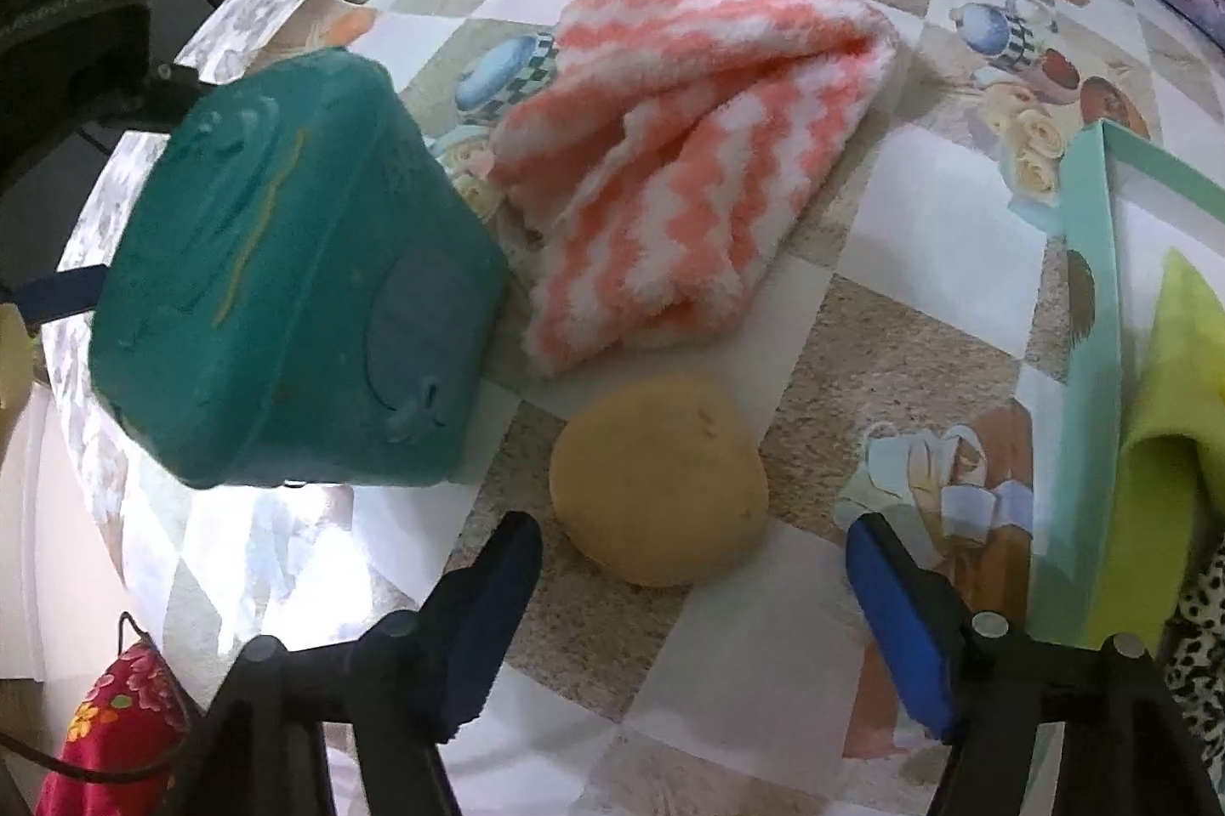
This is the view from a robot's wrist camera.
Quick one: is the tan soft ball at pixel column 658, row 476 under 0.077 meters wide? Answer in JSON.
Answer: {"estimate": true}
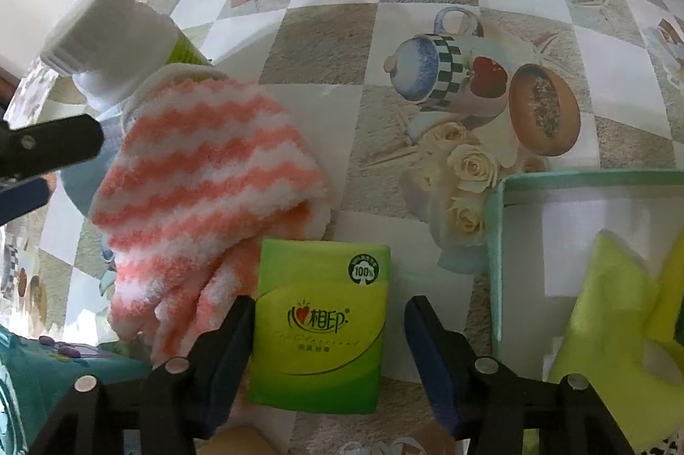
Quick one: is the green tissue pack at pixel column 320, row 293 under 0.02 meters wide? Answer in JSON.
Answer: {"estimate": false}
